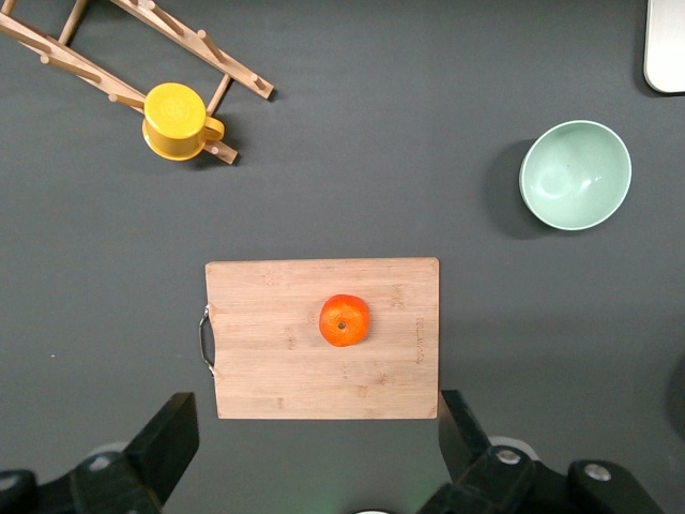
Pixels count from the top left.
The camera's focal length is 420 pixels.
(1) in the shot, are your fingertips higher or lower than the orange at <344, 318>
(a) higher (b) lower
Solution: (b)
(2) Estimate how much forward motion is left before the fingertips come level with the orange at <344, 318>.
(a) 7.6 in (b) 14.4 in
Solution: (b)
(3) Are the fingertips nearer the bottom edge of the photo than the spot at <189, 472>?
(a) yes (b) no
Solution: (b)
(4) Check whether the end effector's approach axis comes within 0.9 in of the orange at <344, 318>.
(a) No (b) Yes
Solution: (a)
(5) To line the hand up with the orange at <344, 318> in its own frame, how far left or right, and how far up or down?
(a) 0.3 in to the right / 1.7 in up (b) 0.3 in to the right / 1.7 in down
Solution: (b)
